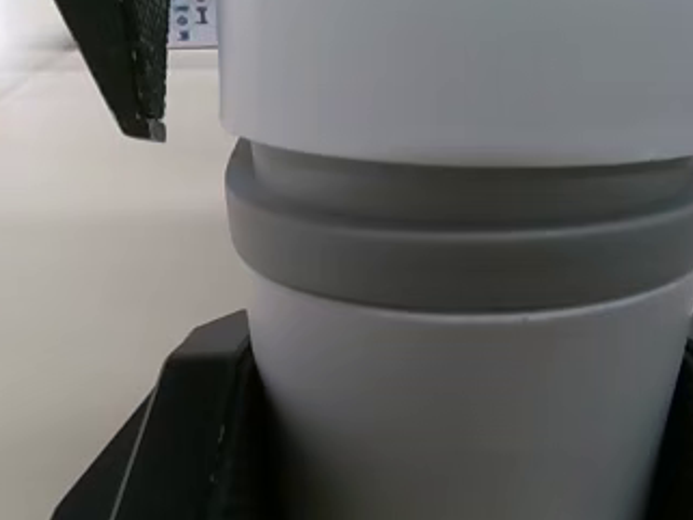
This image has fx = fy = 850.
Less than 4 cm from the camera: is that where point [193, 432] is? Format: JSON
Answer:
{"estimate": false}
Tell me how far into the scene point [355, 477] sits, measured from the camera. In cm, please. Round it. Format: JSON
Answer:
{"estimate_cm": 7}
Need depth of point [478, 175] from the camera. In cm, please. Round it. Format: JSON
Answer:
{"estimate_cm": 6}
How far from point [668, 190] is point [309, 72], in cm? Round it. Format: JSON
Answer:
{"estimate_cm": 3}
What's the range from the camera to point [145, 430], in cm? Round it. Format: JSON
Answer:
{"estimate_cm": 7}
